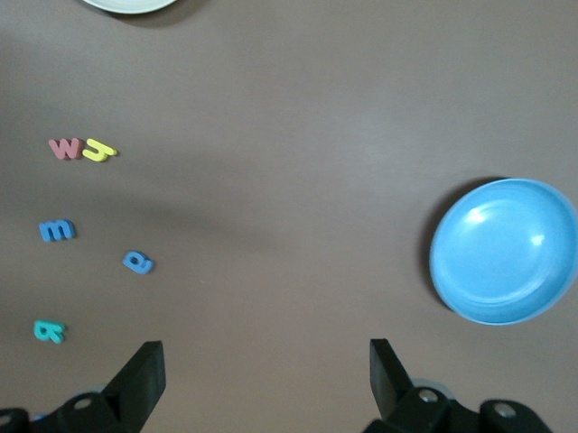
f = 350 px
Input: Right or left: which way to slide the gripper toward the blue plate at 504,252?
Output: From what I can see, right.
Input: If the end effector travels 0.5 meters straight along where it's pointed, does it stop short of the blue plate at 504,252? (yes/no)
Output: no
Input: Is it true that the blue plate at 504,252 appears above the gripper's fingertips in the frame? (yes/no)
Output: Yes.
